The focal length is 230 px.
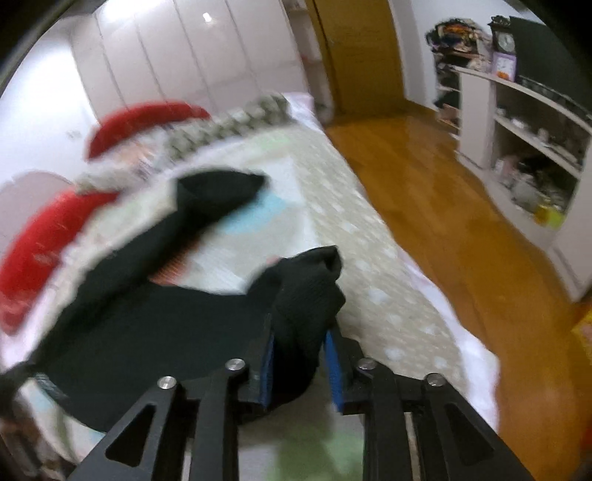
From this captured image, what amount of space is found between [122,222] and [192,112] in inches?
26.72

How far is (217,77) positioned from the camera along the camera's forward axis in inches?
56.03

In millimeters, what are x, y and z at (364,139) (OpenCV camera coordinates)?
(570, -1044, 1675)

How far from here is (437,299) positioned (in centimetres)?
19.6

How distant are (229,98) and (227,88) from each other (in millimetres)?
98

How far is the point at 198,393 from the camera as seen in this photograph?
0.213 feet

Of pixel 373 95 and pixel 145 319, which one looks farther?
pixel 373 95

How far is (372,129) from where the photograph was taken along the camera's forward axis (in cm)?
180.5

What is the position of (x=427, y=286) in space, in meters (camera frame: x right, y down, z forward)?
(0.135, 0.025, 0.208)

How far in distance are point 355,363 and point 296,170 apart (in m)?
0.320

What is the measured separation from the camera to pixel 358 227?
254 mm

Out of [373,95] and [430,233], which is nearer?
[430,233]

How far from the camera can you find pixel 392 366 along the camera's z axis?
14.4cm

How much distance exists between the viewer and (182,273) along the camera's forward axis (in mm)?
262

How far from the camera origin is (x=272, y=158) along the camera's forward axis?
40.5cm

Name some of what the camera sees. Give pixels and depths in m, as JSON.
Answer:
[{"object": "black pants", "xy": [148, 325], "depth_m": 0.208}]

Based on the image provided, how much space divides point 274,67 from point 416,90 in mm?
1718

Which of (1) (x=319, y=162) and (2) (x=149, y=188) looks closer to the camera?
(1) (x=319, y=162)
